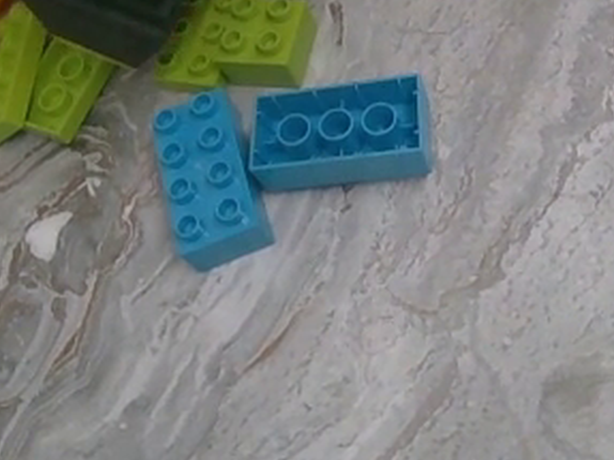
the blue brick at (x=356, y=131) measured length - 67 mm
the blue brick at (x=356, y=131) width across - 36 mm
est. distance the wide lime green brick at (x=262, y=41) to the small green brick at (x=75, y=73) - 91 mm
